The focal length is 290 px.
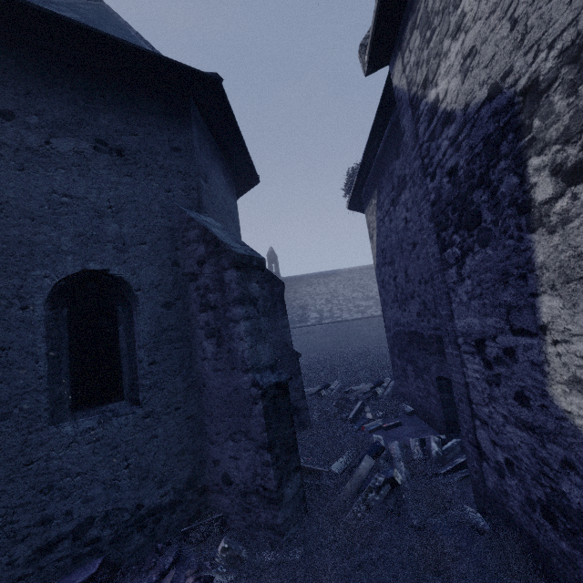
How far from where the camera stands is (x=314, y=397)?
10133 millimetres

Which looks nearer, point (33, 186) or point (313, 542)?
point (313, 542)

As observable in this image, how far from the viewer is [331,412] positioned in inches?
316

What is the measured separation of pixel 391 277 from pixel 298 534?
6.59 meters

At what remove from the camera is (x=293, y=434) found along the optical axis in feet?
13.9

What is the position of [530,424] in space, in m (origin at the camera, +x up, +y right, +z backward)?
(-1.21, 2.16, -2.63)

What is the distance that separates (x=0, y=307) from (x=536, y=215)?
546 centimetres

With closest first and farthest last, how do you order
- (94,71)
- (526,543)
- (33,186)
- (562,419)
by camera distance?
(562,419) → (526,543) → (33,186) → (94,71)

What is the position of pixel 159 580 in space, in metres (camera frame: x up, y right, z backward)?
(-3.41, -1.55, -3.44)

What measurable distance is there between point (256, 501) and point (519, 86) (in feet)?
16.9

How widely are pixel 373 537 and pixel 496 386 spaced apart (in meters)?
2.39

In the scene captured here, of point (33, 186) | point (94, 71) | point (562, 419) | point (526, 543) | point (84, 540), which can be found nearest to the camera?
point (562, 419)

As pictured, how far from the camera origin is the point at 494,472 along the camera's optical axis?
3.35 meters

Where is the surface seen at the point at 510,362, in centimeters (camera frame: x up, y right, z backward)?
(-67, 209, -279)

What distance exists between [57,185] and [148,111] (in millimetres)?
1939

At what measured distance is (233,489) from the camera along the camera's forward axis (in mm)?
4059

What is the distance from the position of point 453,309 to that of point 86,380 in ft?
15.9

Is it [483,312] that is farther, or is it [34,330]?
[34,330]

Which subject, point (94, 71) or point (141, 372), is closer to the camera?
point (141, 372)

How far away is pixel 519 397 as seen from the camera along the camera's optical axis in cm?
273

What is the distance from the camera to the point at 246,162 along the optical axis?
7.47m

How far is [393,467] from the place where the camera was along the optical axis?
450cm

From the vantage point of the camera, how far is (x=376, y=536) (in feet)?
11.7
